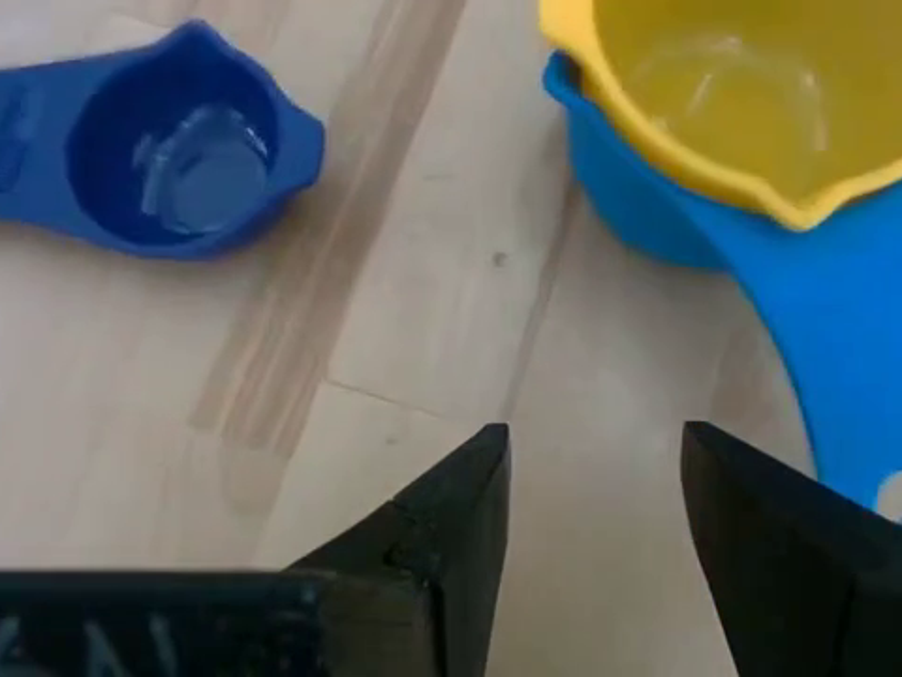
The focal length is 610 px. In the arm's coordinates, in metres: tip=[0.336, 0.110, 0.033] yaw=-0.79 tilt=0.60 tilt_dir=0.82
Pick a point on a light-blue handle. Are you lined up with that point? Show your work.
Light-blue handle: at (870, 378)
Where the gripper would land, going straight down: (583, 458)
Offset right in the image ~ 0.049 m
Offset up in the image ~ 0.012 m
Image right, in the arm's axes = (cos(yaw), sin(yaw)) = (cos(-0.79), sin(-0.79)) = (0.704, -0.710)
Image up, in the arm's axes = (-sin(yaw), cos(yaw)) = (0.710, 0.704)
Move = offset right * image right + offset up * image up = 0.049 * (0.704, -0.710) + 0.012 * (0.710, 0.704) = (0.043, -0.026) m
Goal = tip + move = (0.336, 0.110) + (0.043, -0.026) = (0.379, 0.084) m
Distance to move = sqrt(0.043**2 + (-0.026)**2) = 0.050 m
Lined up (within 0.02 m)? 0.050 >= 0.02, so no
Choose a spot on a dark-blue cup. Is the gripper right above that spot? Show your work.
Dark-blue cup: at (177, 151)
Where the gripper would land, going straight down: (583, 458)
Offset right in the image ~ -0.101 m
Offset up in the image ~ 0.074 m
Image right, in the arm's axes = (cos(yaw), sin(yaw)) = (cos(-0.79), sin(-0.79)) = (0.704, -0.710)
Image up, in the arm's axes = (-sin(yaw), cos(yaw)) = (0.710, 0.704)
Move = offset right * image right + offset up * image up = -0.101 * (0.704, -0.710) + 0.074 * (0.710, 0.704) = (-0.019, 0.124) m
Goal = tip + move = (0.336, 0.110) + (-0.019, 0.124) = (0.317, 0.234) m
Distance to move = sqrt((-0.019)**2 + 0.124**2) = 0.125 m
Lined up (within 0.02 m)? 0.125 >= 0.02, so no
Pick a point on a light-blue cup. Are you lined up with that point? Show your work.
Light-blue cup: at (683, 209)
Where the gripper would land, going straight down: (583, 458)
Offset right in the image ~ 0.016 m
Offset up in the image ~ 0.042 m
Image right, in the arm's axes = (cos(yaw), sin(yaw)) = (cos(-0.79), sin(-0.79)) = (0.704, -0.710)
Image up, in the arm's axes = (-sin(yaw), cos(yaw)) = (0.710, 0.704)
Move = offset right * image right + offset up * image up = 0.016 * (0.704, -0.710) + 0.042 * (0.710, 0.704) = (0.041, 0.018) m
Goal = tip + move = (0.336, 0.110) + (0.041, 0.018) = (0.377, 0.128) m
Distance to move = sqrt(0.041**2 + 0.018**2) = 0.045 m
Lined up (within 0.02 m)? 0.045 >= 0.02, so no
